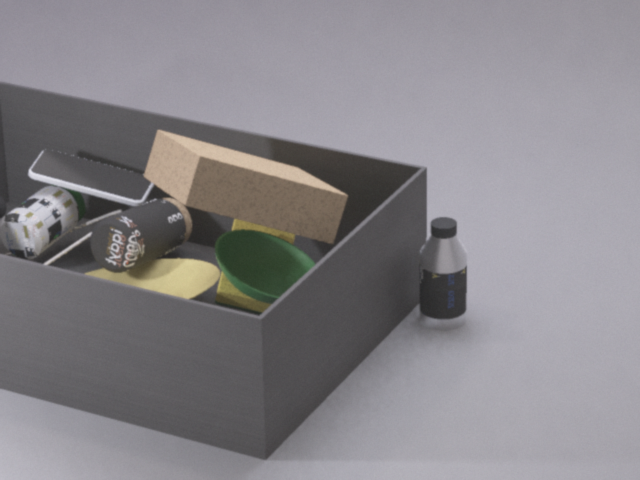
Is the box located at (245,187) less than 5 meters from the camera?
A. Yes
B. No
A. Yes
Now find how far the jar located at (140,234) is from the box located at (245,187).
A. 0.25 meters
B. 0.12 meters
A. 0.25 meters
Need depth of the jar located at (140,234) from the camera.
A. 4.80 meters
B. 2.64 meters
B. 2.64 meters
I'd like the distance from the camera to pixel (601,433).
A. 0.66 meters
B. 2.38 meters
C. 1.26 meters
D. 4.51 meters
B. 2.38 meters
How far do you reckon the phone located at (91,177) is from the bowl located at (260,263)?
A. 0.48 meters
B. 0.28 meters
B. 0.28 meters
